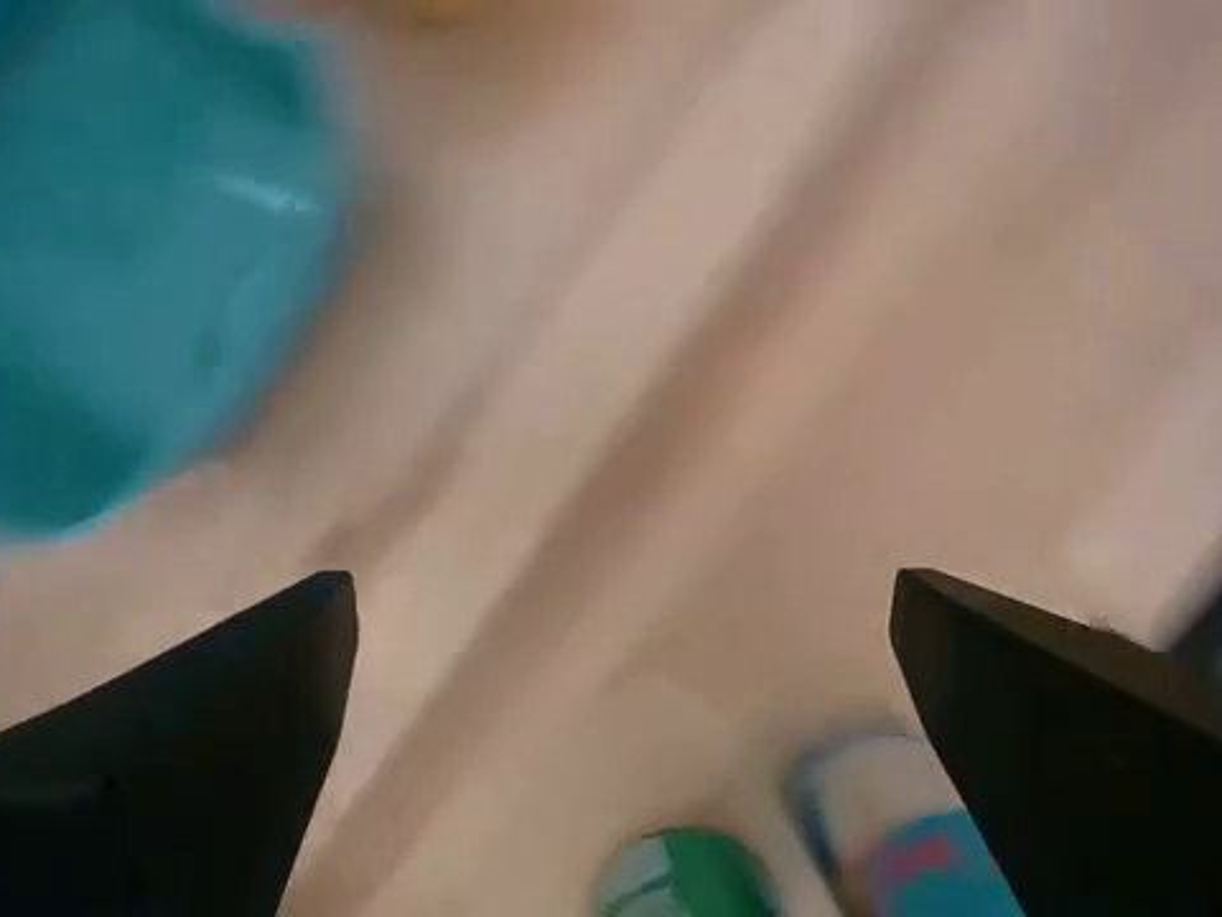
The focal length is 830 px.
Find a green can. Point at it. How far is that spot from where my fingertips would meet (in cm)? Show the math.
Where the fingertips would meet: pixel (623, 610), depth ≈ 11.0 cm
Green can: pixel (683, 874), depth ≈ 24.7 cm
Forward = object depth - fingertip depth = 24.7 - 11.0 = 13.7 cm
Right of the fingertips ≈ 3.1 cm
Down from the fingertips ≈ 10.4 cm
Straight-line distance = sqrt(forward^2 + right^2 + down^2) = sqrt(13.7^2 + 3.1^2 + 10.4^2) = 17.5 cm
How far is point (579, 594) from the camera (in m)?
0.273
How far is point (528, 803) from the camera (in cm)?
28.0
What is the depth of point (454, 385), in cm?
26.8
